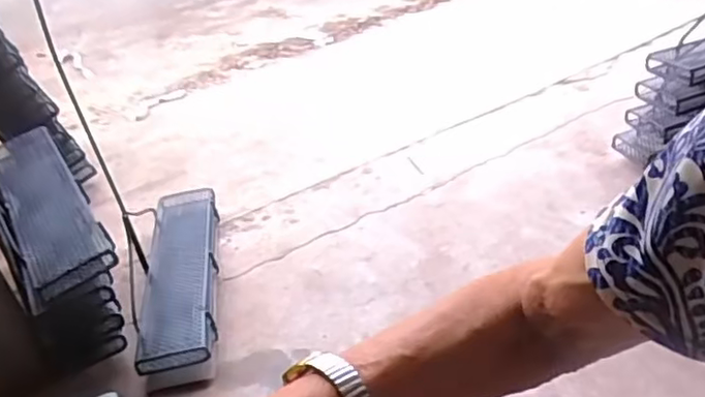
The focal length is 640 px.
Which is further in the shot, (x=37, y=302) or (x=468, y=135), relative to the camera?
(x=468, y=135)

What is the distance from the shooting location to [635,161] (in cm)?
171.9

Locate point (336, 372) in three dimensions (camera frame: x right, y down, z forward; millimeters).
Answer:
(-8, 91, 333)

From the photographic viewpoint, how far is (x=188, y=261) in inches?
63.62

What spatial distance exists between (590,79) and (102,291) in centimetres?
169.9

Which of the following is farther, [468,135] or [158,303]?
[468,135]

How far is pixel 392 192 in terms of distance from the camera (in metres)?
1.792

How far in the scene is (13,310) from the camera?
1226 millimetres

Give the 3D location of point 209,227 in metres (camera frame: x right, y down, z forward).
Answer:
(-0.381, 0.078, 1.691)

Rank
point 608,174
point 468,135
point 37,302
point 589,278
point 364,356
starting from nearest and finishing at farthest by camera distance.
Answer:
point 589,278, point 364,356, point 37,302, point 608,174, point 468,135

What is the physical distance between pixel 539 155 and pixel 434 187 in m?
0.334

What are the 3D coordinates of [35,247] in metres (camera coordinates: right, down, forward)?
(-0.605, 0.094, 1.214)

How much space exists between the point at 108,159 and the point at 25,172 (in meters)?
0.684

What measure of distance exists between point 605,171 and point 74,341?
1380 millimetres

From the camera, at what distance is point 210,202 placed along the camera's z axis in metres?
1.774

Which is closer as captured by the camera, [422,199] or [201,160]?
[422,199]

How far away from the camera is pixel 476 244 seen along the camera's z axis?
1.576 metres

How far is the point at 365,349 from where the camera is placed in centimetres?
35.3

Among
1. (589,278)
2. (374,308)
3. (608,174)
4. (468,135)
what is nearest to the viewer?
(589,278)

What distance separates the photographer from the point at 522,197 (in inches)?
67.13

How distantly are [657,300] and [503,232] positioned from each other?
1346mm

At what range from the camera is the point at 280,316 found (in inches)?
57.02

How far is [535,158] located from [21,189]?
140.3 centimetres
